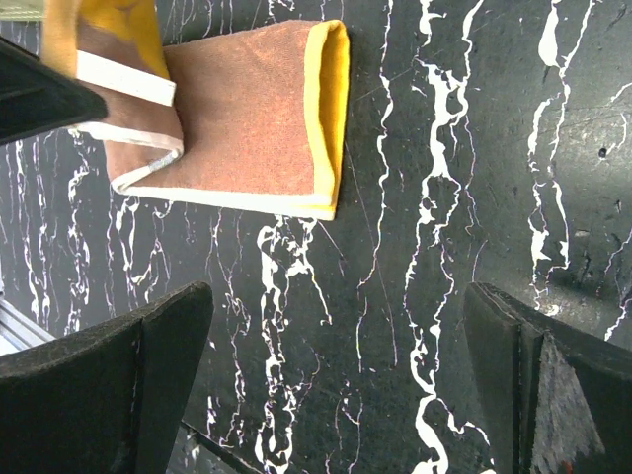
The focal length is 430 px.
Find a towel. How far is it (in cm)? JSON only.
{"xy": [221, 132], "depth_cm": 33.3}
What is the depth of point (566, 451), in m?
0.08
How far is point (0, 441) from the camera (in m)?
0.06
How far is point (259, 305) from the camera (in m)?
0.34
